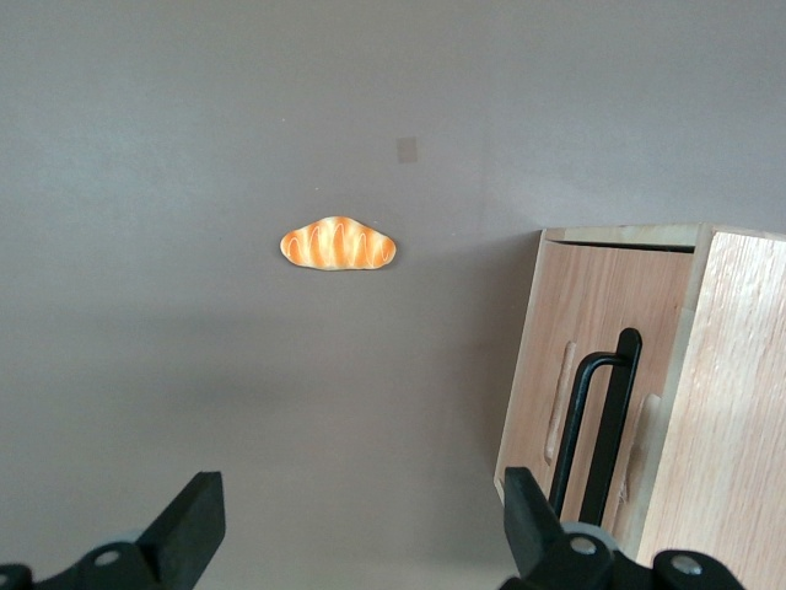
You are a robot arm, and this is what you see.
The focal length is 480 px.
To fit around the croissant @ column 334, row 242, the fingers should spread 6.2 centimetres.
Along its longest axis, the croissant @ column 334, row 242 measures 13.5 centimetres.
Between the handle @ column 623, row 359 and the croissant @ column 334, row 242, the one that lies farther from the camera is the croissant.
